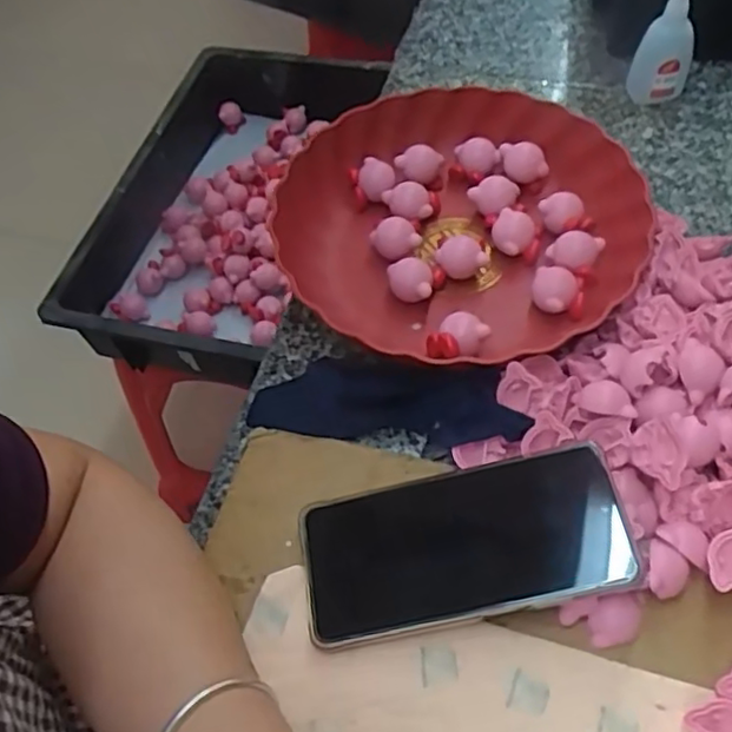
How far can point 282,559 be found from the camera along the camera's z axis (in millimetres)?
388

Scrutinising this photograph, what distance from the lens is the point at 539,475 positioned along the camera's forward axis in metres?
0.377

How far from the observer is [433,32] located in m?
0.641

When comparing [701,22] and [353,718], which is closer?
[353,718]

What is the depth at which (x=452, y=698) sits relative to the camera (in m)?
0.347

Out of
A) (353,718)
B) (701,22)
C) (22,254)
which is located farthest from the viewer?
(22,254)

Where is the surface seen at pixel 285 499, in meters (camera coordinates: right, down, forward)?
(-0.045, 0.075, 0.406)

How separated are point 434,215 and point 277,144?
1.455 feet

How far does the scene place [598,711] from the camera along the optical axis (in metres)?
0.342

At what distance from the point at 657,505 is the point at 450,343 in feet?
0.481

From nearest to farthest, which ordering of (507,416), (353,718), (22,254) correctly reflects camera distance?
1. (353,718)
2. (507,416)
3. (22,254)

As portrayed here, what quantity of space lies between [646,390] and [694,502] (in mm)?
63

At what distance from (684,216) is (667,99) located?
12.0 centimetres

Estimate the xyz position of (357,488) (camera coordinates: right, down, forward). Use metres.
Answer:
(-0.005, 0.068, 0.399)

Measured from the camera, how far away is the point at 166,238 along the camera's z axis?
2.681 ft

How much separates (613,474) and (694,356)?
0.082m

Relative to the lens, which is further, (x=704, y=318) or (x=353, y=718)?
(x=704, y=318)

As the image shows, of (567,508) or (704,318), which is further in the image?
(704,318)

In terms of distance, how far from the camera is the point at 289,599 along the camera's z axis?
0.377 metres

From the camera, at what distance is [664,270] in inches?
17.89

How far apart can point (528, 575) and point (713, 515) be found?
10.2 centimetres

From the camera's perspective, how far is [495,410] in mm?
405

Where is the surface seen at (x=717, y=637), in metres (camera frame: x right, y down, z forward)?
(0.175, 0.135, 0.361)
